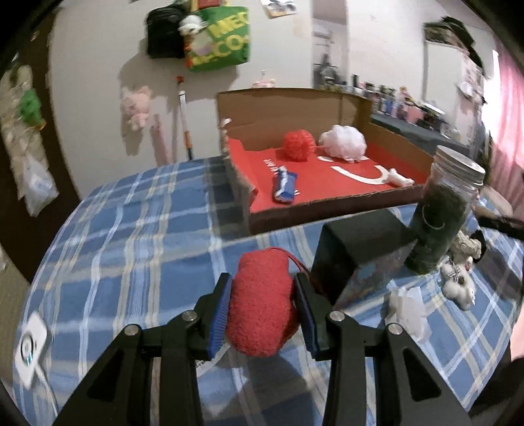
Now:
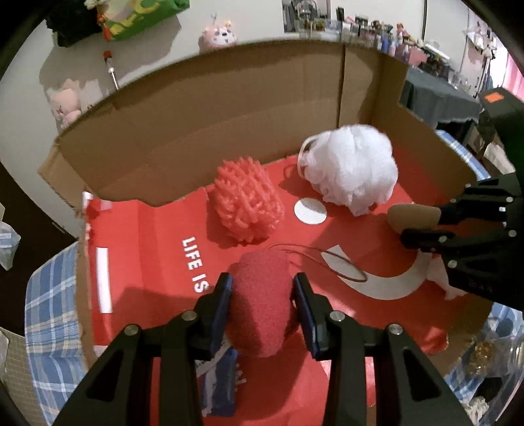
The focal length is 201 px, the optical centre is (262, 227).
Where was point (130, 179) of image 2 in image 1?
[242, 128]
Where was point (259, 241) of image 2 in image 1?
[302, 161]
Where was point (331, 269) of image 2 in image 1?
[335, 170]
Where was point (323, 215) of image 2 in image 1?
[331, 160]
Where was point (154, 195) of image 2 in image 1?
[248, 143]
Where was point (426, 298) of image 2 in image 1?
[390, 187]
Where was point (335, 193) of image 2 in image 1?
[336, 148]
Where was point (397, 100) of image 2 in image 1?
[368, 121]
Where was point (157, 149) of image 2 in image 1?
[260, 119]
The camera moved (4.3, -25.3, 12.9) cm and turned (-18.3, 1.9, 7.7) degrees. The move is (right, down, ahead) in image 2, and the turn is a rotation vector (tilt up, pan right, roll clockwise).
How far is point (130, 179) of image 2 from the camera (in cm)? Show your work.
In image 1: (242, 128)
Lens distortion: too large to triangulate
Depth ~ 16.3 cm
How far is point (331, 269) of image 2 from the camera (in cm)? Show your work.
In image 1: (335, 170)
Lens distortion: too large to triangulate
Depth ~ 15.7 cm
